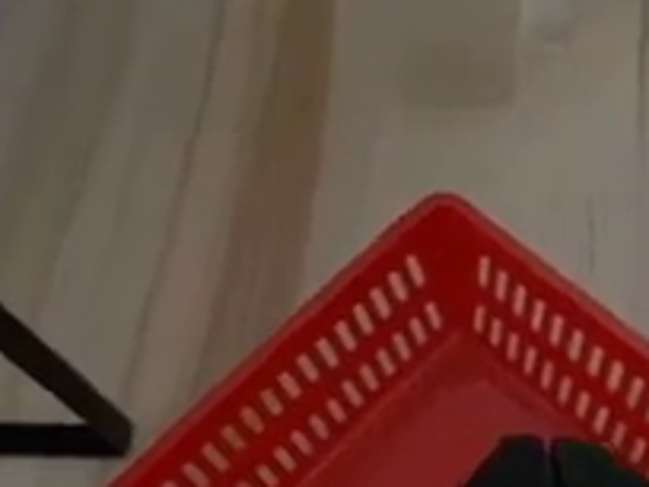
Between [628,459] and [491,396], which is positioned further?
[491,396]

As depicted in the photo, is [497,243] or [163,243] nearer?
[497,243]

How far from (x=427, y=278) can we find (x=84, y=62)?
191 mm

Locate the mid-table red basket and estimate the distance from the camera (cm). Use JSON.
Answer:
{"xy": [402, 447], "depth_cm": 31.2}

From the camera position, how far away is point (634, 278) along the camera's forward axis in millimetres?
328

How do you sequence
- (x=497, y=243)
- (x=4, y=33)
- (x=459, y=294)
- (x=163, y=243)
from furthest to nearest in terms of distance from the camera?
(x=4, y=33), (x=163, y=243), (x=459, y=294), (x=497, y=243)

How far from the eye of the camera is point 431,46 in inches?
15.50

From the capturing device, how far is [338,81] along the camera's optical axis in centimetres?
39.3

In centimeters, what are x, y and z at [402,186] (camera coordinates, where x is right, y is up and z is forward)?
(2.8, 2.0, 36.4)

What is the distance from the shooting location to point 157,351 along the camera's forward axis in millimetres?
349

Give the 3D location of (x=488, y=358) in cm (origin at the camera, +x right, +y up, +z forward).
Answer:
(5.2, -3.6, 31.9)

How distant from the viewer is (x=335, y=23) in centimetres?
40.8

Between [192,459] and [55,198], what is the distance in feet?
0.486

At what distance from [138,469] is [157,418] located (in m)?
0.070

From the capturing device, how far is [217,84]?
1.324 ft

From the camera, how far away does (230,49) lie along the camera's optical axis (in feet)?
1.351

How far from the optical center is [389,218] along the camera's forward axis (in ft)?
1.174

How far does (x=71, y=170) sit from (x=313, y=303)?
152mm
